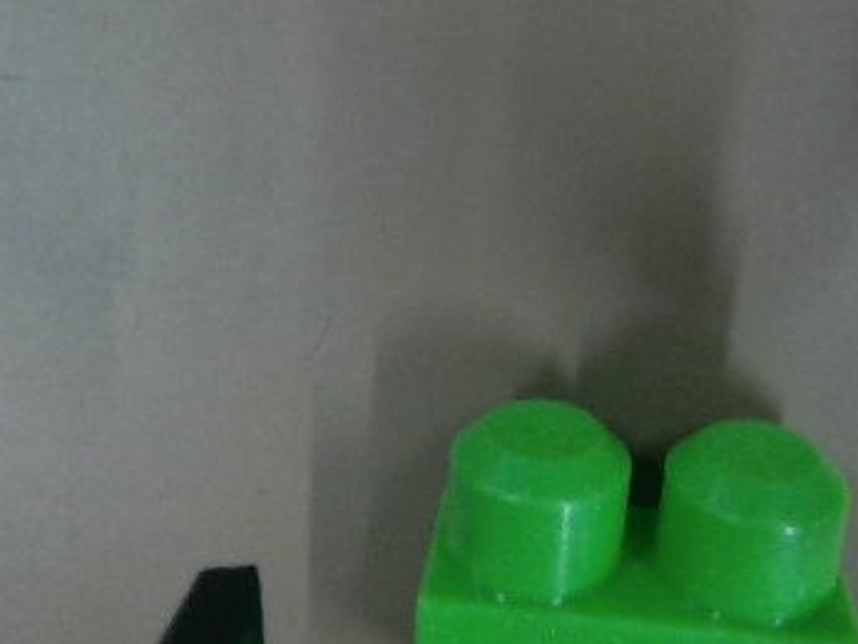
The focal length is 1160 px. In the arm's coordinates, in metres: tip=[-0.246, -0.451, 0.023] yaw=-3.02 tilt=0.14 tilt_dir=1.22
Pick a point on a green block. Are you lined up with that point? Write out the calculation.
Green block: pixel (598, 632)
Spot straight below the gripper: (607, 579)
Offset right in the picture ≈ -0.002 m
Offset up in the picture ≈ -0.006 m
Picture right, in the arm's axes = (cos(yaw), sin(yaw)) = (cos(-3.02), sin(-3.02)) = (-0.993, -0.121)
Picture up, in the arm's axes = (-sin(yaw), cos(yaw)) = (0.121, -0.993)
Move = offset right × picture right + offset up × picture up = -0.002 × (-0.993, -0.121) + (-0.006) × (0.121, -0.993) = (0.001, 0.006) m
New position = tip + move = (-0.246, -0.451) + (0.001, 0.006) = (-0.245, -0.445) m
Distance to move = √(0.001² + 0.006²) = 0.006 m
Lined up (within 0.02 m)? 0.006 < 0.02, so yes
